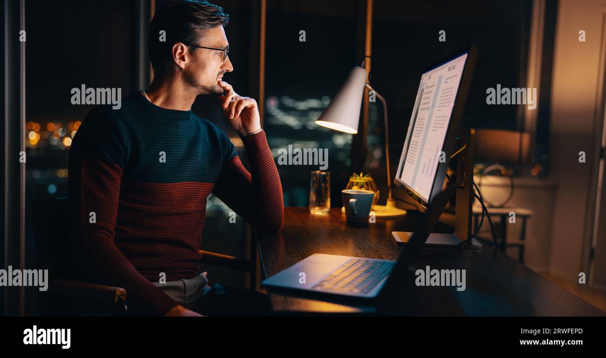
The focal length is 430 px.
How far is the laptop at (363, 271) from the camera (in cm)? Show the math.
Opposite edges: (262, 283), (455, 188)
Physical size ≈ 42.0 cm
Size in pixels = √((455 − 262)² + (283 − 188)²) = 215 px
Distance = focal length × physical size ÷ size in pixels = 430 × 42.0 ÷ 215 = 84.0 cm
